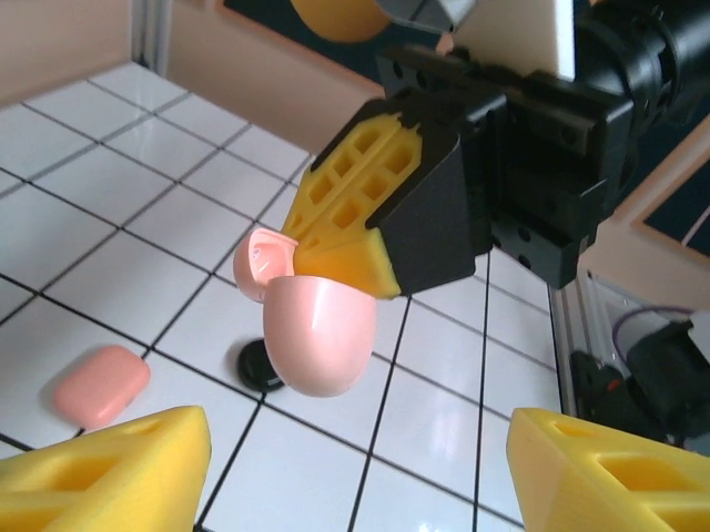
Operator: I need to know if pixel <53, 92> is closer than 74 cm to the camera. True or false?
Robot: True
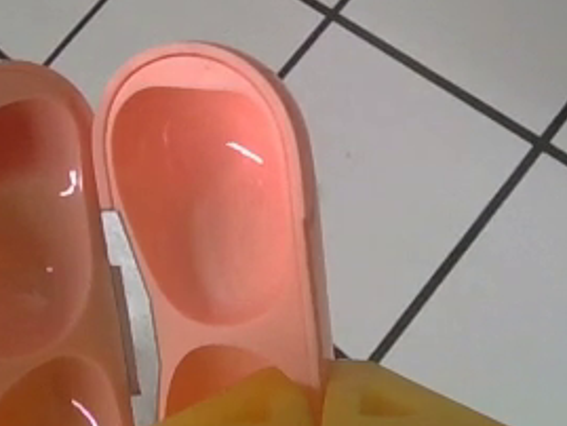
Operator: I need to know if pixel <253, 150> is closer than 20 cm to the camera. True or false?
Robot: True
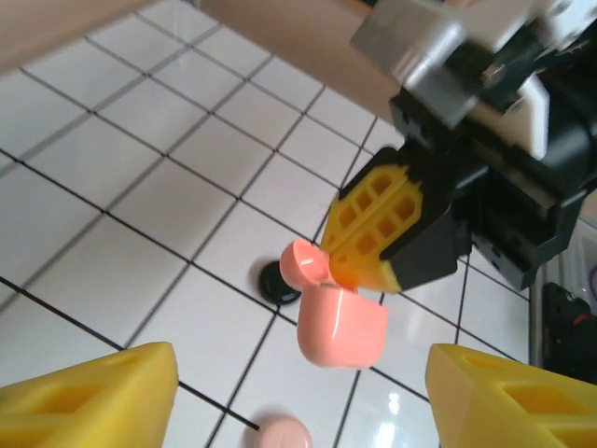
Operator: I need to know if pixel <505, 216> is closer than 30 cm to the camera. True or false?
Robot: True
